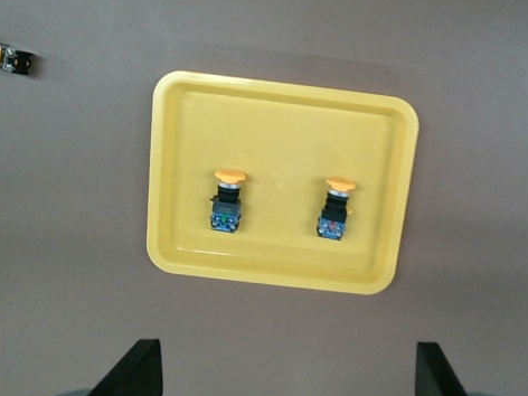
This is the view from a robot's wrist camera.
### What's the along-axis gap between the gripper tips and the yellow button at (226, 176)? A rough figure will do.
16 inches or so.

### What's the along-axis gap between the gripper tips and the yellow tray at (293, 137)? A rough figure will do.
17 inches or so.

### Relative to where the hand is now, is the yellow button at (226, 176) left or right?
Should be left.

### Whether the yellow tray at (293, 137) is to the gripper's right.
no

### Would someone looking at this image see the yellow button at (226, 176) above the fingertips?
Yes.

